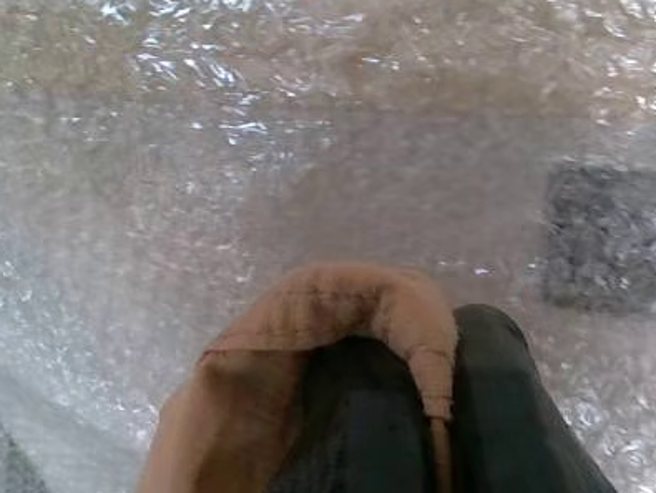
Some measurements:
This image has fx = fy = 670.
Along the viewing axis, pixel (135, 5) lies beyond pixel (218, 470) by 10.7 cm.
From pixel (281, 190) to pixel (580, 379) it is 10.8 cm.
The image puts pixel (514, 181) at a depth of 17.8 cm.
Comparing how far pixel (354, 268) and pixel (281, 190) are from the camera, the farther is pixel (281, 190).
